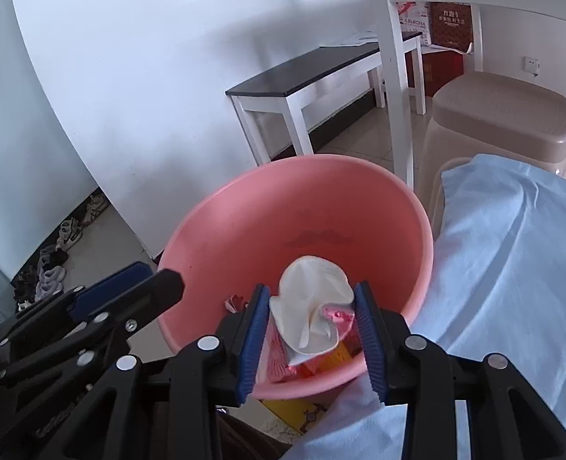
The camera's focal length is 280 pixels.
[request] The surface at [89, 138] or the surface at [300, 396], which one's closer?
[reply] surface at [300, 396]
[request] farther from camera: the surface at [551, 237] or the surface at [298, 424]?
[reply] surface at [298, 424]
[request] which one closer to camera, the surface at [213, 19] or the surface at [511, 54]?
[reply] surface at [213, 19]
[request] How far back from the lens is the surface at [376, 206] (cm)?
[reply] 24.9
[request] For the log: distance between the surface at [89, 138] and the surface at [298, 424] (cm)?
[reply] 84.6
[request] need distance the surface at [213, 19] to the surface at [376, 206]
(Unit: cm)
[reply] 88.3
